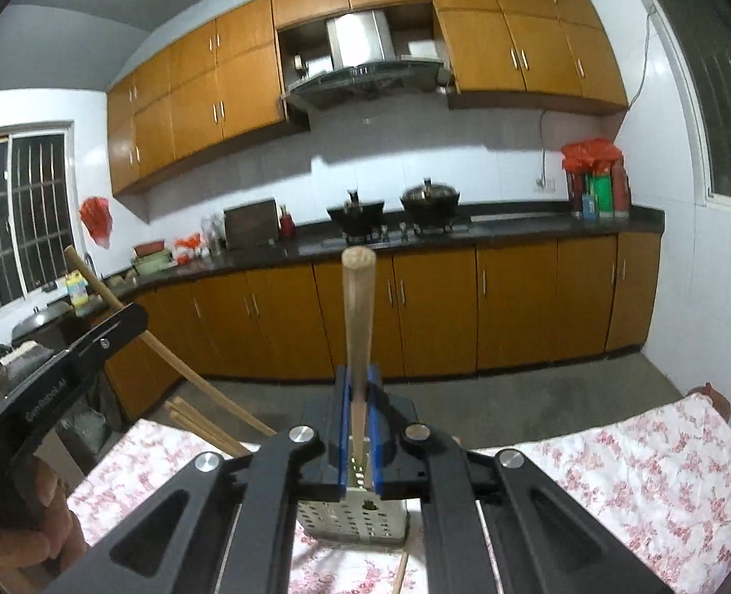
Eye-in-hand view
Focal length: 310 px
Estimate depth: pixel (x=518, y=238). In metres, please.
1.24

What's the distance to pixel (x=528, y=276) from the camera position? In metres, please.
1.28

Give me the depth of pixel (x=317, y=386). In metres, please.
1.69

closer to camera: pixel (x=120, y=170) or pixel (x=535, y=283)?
pixel (x=535, y=283)

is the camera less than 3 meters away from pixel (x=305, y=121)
yes

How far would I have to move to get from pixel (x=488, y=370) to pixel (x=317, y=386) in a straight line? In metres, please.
0.96

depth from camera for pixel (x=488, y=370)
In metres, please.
1.52

